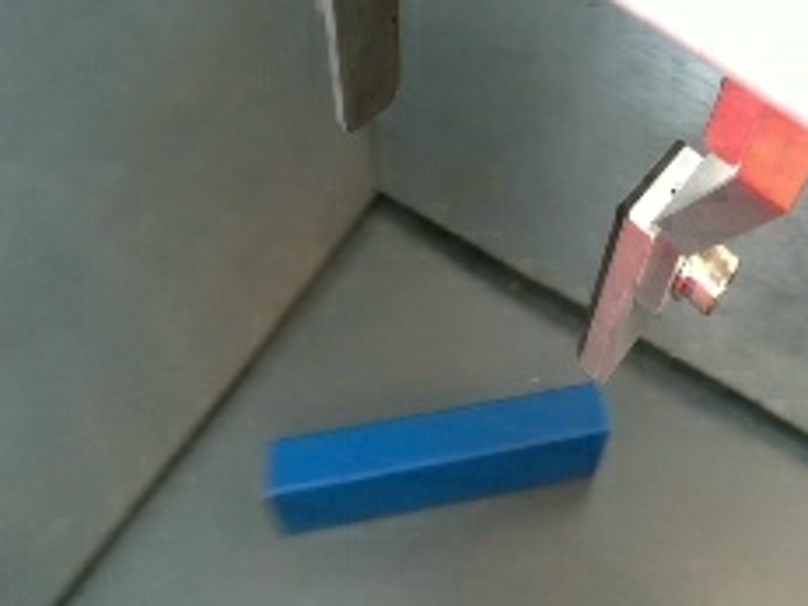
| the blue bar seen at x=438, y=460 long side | 14.8 centimeters |
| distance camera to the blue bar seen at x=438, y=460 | 23.5 centimeters |
